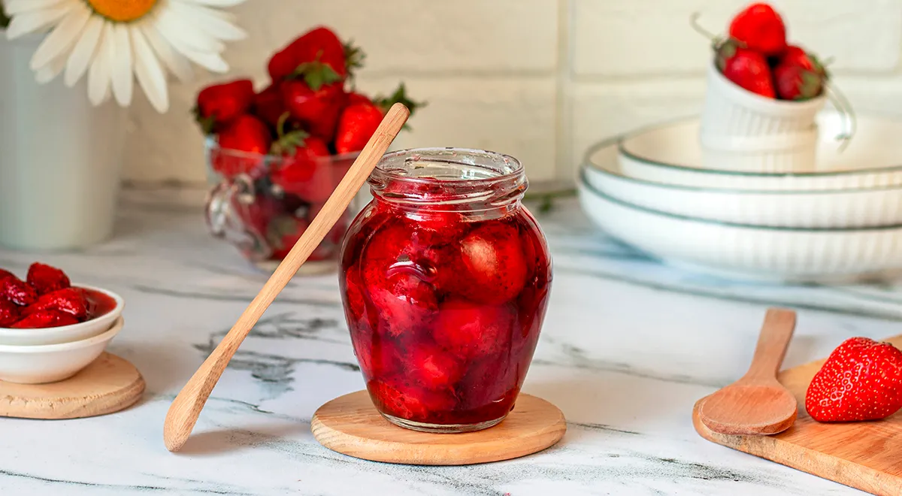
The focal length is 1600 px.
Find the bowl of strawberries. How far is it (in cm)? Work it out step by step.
Position in the image: (288, 148)
Opposite edges: (243, 254), (333, 32)
Size in pixels = √((333 - 243)² + (254 - 32)²) = 240 px
Actual size ≈ 12.2 cm
Depth = focal length × actual size / size in pixels = 1600 × 12.2 / 240 = 81.3 cm
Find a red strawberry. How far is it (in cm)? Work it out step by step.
Position in the image: (366, 118)
Opposite edges: (335, 140), (406, 90)
Size in pixels = √((406 - 335)² + (140 - 90)²) = 87 px
Actual size ≈ 4.3 cm
Depth = focal length × actual size / size in pixels = 1600 × 4.3 / 87 = 79.1 cm
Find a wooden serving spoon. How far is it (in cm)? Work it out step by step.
Position in the image: (276, 282)
Opposite edges: (163, 439), (404, 107)
Size in pixels = √((404 - 163)² + (439 - 107)²) = 410 px
Actual size ≈ 15.3 cm
Depth = focal length × actual size / size in pixels = 1600 × 15.3 / 410 = 59.7 cm
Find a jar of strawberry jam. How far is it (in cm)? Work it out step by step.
Position in the image: (446, 288)
Opposite edges: (443, 429), (448, 148)
Size in pixels = √((448 - 443)² + (429 - 148)²) = 281 px
Actual size ≈ 10.4 cm
Depth = focal length × actual size / size in pixels = 1600 × 10.4 / 281 = 59.2 cm
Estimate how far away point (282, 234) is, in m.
0.822
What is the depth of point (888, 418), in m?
0.620
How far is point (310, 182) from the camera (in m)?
0.805
